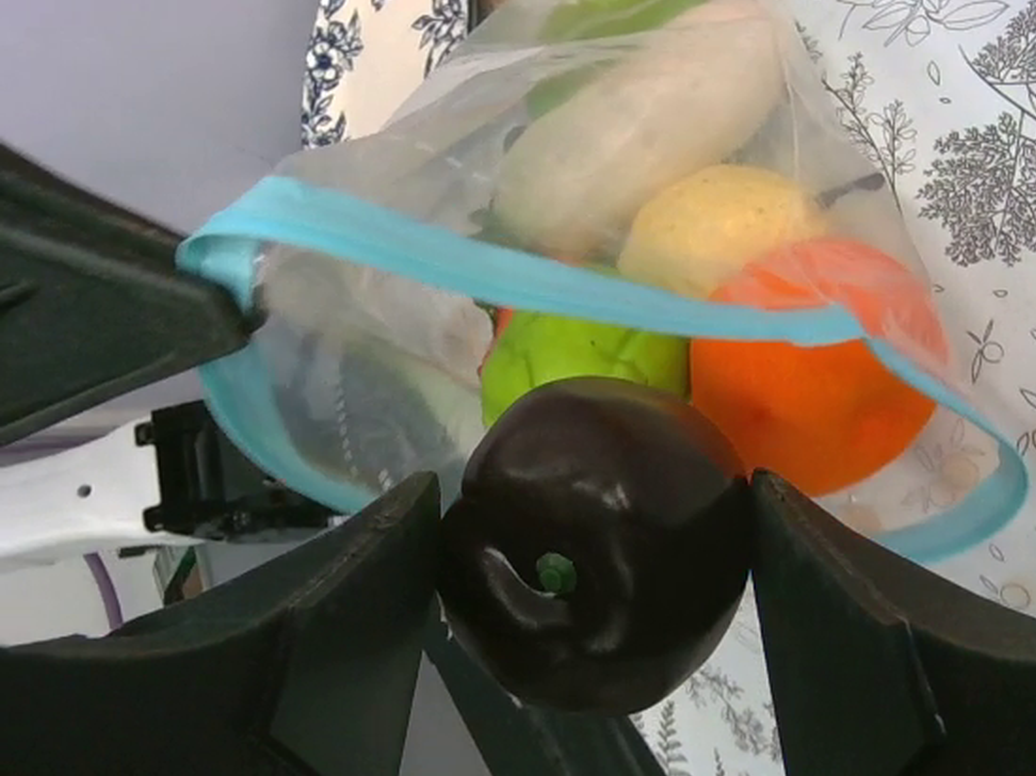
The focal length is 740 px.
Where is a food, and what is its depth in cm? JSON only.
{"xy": [596, 533], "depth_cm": 12.1}
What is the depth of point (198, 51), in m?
0.538
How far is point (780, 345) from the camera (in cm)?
18.4
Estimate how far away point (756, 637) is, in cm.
30.5
